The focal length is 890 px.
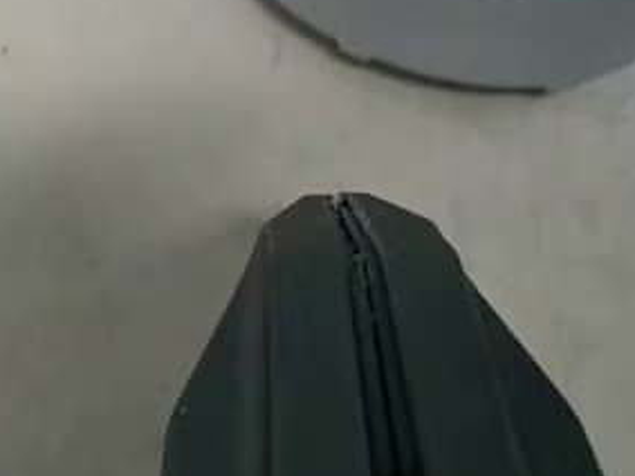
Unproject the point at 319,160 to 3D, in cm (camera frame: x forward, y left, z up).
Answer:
(13.5, 0.0, 1.2)

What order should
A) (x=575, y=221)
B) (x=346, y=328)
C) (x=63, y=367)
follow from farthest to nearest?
1. (x=575, y=221)
2. (x=63, y=367)
3. (x=346, y=328)

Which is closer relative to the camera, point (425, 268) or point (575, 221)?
point (425, 268)

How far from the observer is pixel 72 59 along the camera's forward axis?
0.460 ft

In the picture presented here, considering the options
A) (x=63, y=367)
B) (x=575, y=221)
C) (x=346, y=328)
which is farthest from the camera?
(x=575, y=221)

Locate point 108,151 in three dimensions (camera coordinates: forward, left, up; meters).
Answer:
(0.131, 0.031, 0.013)

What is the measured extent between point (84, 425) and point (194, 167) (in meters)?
0.04

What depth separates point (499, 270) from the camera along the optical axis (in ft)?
0.42

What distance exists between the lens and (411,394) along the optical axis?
0.07 meters

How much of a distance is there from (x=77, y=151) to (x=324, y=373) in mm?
77

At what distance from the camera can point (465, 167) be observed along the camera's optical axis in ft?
0.46

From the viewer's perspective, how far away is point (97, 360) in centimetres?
11.1

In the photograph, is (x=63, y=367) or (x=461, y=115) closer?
(x=63, y=367)

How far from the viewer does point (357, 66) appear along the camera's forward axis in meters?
0.15

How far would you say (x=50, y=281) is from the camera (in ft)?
0.38

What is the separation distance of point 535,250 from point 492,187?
0.01 m

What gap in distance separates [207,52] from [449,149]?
43mm

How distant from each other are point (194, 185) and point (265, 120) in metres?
0.02

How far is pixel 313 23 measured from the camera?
148 mm

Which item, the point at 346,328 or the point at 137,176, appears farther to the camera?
the point at 137,176

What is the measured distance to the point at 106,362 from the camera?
0.11m

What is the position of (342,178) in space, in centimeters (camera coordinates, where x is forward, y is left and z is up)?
(13.4, -0.3, 0.9)
